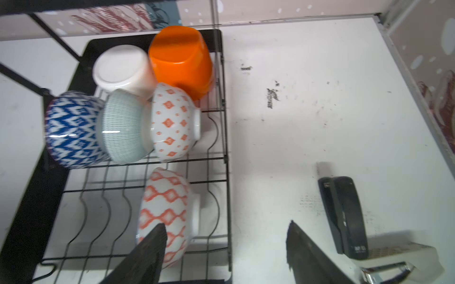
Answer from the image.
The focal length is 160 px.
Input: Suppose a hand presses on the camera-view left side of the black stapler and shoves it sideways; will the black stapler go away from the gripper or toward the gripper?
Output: Away from the gripper.
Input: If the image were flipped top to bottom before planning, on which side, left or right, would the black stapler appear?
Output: Right.
